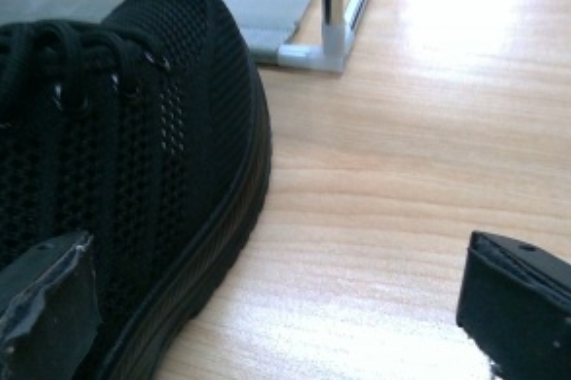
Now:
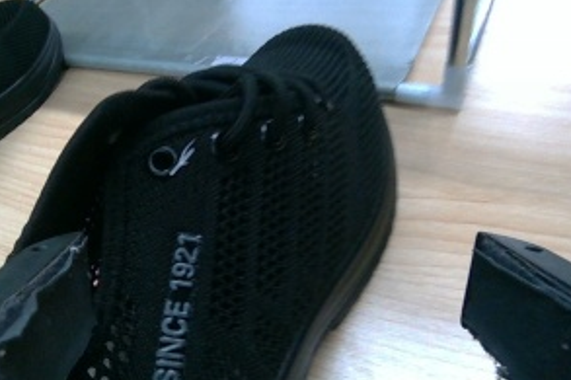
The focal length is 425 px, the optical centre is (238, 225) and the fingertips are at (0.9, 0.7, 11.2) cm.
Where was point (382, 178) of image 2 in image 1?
[248, 147]
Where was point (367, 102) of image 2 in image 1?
[225, 62]
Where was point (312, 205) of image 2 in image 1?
[135, 182]
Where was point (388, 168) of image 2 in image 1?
[260, 136]
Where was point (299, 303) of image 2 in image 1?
[116, 296]
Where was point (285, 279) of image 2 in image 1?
[94, 270]
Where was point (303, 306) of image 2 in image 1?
[122, 300]
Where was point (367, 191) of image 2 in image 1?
[219, 163]
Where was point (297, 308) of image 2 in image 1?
[112, 303]
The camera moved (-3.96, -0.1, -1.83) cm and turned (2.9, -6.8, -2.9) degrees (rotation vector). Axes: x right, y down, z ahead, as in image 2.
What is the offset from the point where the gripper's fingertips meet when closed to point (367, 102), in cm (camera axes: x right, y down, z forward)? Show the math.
Same point in image 1: (225, 62)
Lens distortion: small
Corrected for the turn = (225, 62) rotated by (-2.9, 6.8, 2.9) degrees = (283, 86)
Parallax in x = 283 − 367 = -84 px
Pixels from centre = 283 − 238 = 45 px
Depth = (focal length × move right − pixels from centre × move ahead) ÷ parallax = (425 × (-3.96) − 45 × (-1.83)) ÷ (-84) = (-1683 − (-82.35)) ÷ (-84) = -1600.65 ÷ (-84) = 19.1 cm
Right of the camera = (x − centre x) × depth ÷ focal length = (367 − 238) × 19.1 ÷ 425 = 5.8 cm
Down from the camera = (y − centre y) × depth ÷ focal length = (102 − 225) × 19.1 ÷ 425 = -5.5 cm
Offset = (right, down, depth) − fingertips = (5.8, -5.5, 19.1) − (0.9, 0.7, 11.2) = (4.9, -6.2, 7.9) cm
Between the fingers? no
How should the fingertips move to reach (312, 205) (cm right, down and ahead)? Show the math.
Same point in image 1: (135, 182)
Lens distortion: small
Corrected for the turn = (135, 182) rotated by (-2.9, 6.8, 2.9) degrees = (189, 201)
Parallax in x = 189 − 312 = -123 px
Pixels from centre = 189 − 238 = -49 px
Depth = (focal length × move right − pixels from centre × move ahead) ÷ parallax = (425 × (-3.96) − (-49) × (-1.83)) ÷ (-123) = (-1683 − 89.67) ÷ (-123) = -1772.67 ÷ (-123) = 14.4 cm
Right of the camera = (x − centre x) × depth ÷ focal length = (312 − 238) × 14.4 ÷ 425 = 2.5 cm
Down from the camera = (y − centre y) × depth ÷ focal length = (205 − 225) × 14.4 ÷ 425 = -0.7 cm
Offset = (right, down, depth) − fingertips = (2.5, -0.7, 14.4) − (0.9, 0.7, 11.2) = (1.6, -1.4, 3.2) cm
Between the fingers? no
